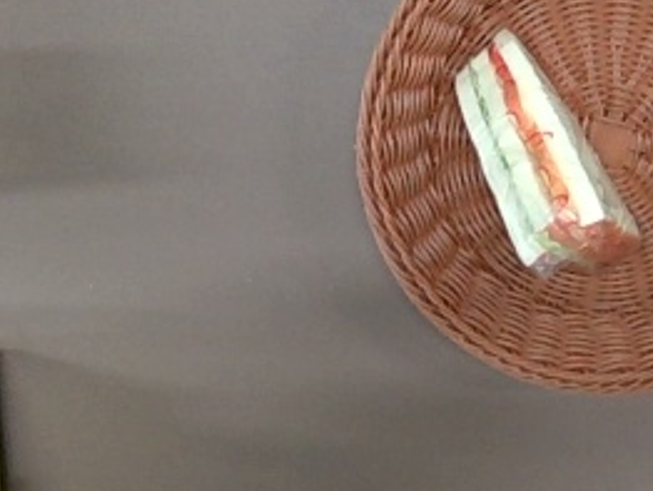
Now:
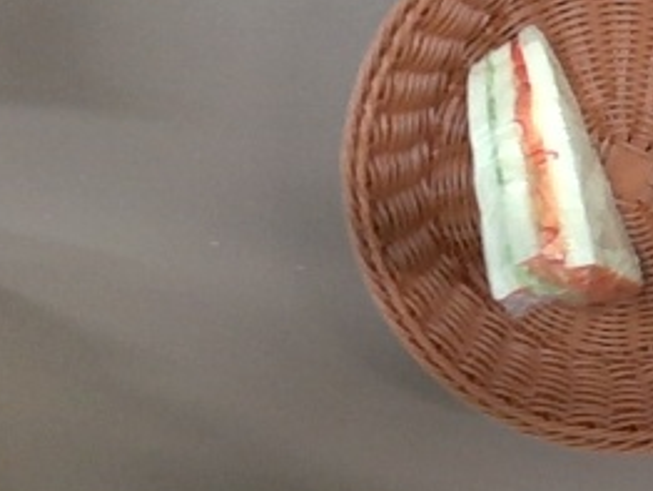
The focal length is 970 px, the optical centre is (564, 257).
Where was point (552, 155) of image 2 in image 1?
[547, 135]
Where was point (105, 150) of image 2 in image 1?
[135, 215]
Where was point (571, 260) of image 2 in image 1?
[585, 219]
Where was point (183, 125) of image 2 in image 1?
[202, 179]
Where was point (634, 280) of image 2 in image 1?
[635, 235]
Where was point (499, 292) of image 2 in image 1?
[528, 259]
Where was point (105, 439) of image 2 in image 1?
[179, 481]
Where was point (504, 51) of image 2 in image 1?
[483, 56]
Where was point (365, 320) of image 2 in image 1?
[398, 322]
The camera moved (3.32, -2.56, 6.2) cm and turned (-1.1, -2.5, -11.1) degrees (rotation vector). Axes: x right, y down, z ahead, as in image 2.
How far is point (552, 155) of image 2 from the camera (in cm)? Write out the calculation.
Same point in image 1: (547, 135)
Lens distortion: small
Without the rotation = (547, 135) rotated by (1.1, 2.5, 11.1) degrees = (615, 119)
Shift in x = 615 - 552 = 63 px
Pixels from centre = 615 - 564 = 51 px
Depth = (focal length * move right - pixels from centre * move ahead) / shift = (970 * 3.32 - 51 * 6.2) / 63 = (3220.4 - 316.2) / 63 = 2904.2 / 63 = 46.1 cm
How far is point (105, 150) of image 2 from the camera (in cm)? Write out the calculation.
Same point in image 1: (135, 215)
Lens distortion: small
Without the rotation = (135, 215) rotated by (1.1, 2.5, 11.1) degrees = (201, 121)
Shift in x = 201 - 105 = 96 px
Pixels from centre = 201 - 564 = -363 px
Depth = (focal length * move right - pixels from centre * move ahead) / shift = (970 * 3.32 - (-363) * 6.2) / 96 = (3220.4 - (-2250.6)) / 96 = 5471 / 96 = 57.0 cm
